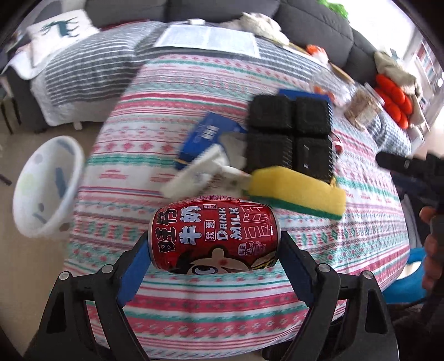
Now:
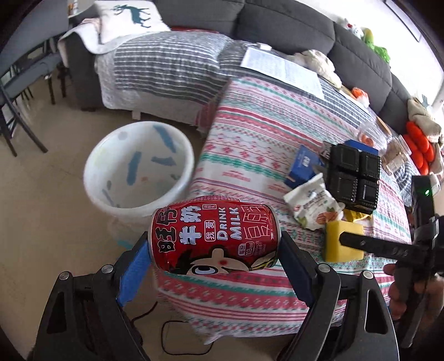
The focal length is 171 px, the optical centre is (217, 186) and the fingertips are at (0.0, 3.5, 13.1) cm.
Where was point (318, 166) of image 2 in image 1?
[235, 135]
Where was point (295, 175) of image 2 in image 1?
[186, 155]
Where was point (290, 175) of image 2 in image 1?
[180, 157]
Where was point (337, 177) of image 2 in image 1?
[254, 143]
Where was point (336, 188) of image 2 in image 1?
[255, 159]
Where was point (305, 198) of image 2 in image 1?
[192, 185]
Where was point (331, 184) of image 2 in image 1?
[250, 155]
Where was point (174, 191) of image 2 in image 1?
[62, 206]
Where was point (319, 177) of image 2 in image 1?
[214, 151]
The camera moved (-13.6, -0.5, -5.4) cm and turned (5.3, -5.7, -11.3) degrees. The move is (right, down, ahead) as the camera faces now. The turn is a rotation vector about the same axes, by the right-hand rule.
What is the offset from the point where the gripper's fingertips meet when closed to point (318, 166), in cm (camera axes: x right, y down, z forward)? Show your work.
In image 1: (235, 135)
Lens distortion: too large to triangulate
Depth ≈ 27.8 cm
Right of the camera ≈ 18.9 cm
Down from the camera ≈ -3.7 cm
From the fingertips = (right, down, depth) − fingertips = (18.9, -3.7, 27.8) − (0.0, 3.5, 13.1) = (18.9, -7.2, 14.7) cm
Would the fingertips close on that exact spot? no
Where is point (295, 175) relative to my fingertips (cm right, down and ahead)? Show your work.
In image 1: (186, 155)
Lens distortion: too large to triangulate
Depth ≈ 25.4 cm
Right of the camera ≈ 12.5 cm
Down from the camera ≈ -1.8 cm
From the fingertips = (right, down, depth) − fingertips = (12.5, -1.8, 25.4) − (0.0, 3.5, 13.1) = (12.5, -5.3, 12.3) cm
Would the fingertips close on that exact spot? no
